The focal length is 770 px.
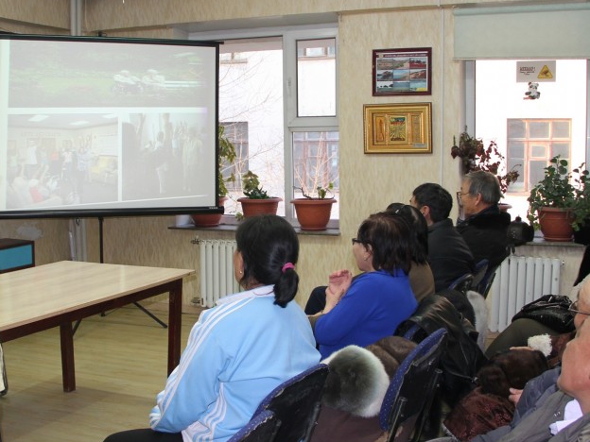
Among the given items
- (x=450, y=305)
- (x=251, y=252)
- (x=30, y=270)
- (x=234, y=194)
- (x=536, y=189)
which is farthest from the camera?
(x=234, y=194)

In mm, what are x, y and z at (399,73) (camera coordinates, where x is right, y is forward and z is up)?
(770, 5680, 1092)

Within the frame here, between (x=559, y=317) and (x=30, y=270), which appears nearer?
(x=559, y=317)

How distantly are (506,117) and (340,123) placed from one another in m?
1.24

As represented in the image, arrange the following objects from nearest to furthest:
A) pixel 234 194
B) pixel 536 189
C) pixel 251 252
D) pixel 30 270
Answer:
pixel 251 252 < pixel 30 270 < pixel 536 189 < pixel 234 194

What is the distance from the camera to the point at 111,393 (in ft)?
14.5

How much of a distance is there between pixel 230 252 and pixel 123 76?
164cm

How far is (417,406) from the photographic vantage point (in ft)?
8.40

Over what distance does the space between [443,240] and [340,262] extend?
2.14m

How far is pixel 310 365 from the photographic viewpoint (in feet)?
7.48

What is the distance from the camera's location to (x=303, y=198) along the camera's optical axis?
611 centimetres

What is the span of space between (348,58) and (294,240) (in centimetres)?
386

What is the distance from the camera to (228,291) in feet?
20.6

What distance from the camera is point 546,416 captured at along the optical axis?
6.15ft

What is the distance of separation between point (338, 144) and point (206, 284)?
63.4 inches

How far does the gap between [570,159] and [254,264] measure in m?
4.12

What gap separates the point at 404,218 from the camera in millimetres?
3199

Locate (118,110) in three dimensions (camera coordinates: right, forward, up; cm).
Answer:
(-134, 578, 83)

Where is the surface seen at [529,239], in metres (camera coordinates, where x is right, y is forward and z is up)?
(1.52, 4.98, -0.12)

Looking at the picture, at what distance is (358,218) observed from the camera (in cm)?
595

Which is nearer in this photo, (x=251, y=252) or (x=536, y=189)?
(x=251, y=252)

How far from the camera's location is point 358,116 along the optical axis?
587 cm

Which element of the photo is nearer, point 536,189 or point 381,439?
point 381,439
